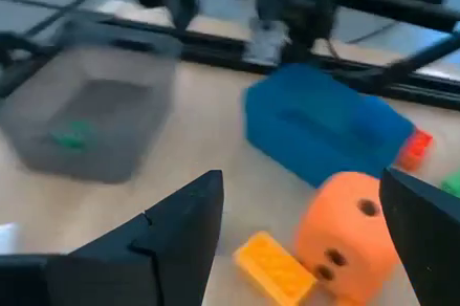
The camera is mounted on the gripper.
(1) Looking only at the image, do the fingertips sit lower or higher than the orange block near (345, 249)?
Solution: higher
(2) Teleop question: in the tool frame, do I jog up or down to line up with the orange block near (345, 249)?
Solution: down
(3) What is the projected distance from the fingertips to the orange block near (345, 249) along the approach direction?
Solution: 4.6 in
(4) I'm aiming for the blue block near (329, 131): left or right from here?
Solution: right
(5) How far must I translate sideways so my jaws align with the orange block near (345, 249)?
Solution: right by 1.9 in
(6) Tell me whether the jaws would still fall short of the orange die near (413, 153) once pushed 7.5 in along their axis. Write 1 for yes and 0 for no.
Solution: 1
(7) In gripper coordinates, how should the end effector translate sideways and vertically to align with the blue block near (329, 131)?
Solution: right by 3.0 in and down by 4.8 in
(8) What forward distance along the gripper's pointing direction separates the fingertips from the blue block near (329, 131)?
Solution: 13.7 in
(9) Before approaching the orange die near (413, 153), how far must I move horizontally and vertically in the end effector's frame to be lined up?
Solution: right by 7.0 in and down by 5.2 in
